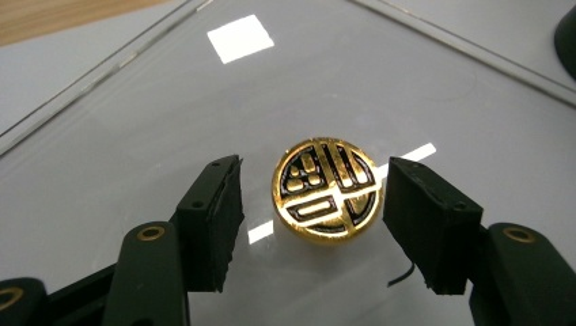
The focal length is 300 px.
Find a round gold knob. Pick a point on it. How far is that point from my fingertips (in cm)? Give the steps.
Where the fingertips would meet: pixel (313, 182), depth ≈ 11.4 cm
Round gold knob: pixel (328, 186), depth ≈ 9.0 cm
Ahead = object depth - fingertip depth = 9.0 - 11.4 = -2.4 cm
Right of the fingertips ≈ 0.3 cm
Down from the fingertips ≈ 0.0 cm
Total distance = √(ahead² + right² + down²) = √((-2.4)² + 0.3² + 0.0²) = 2.4 cm
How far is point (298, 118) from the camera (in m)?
0.144
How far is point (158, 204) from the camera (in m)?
0.125
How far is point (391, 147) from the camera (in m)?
0.138
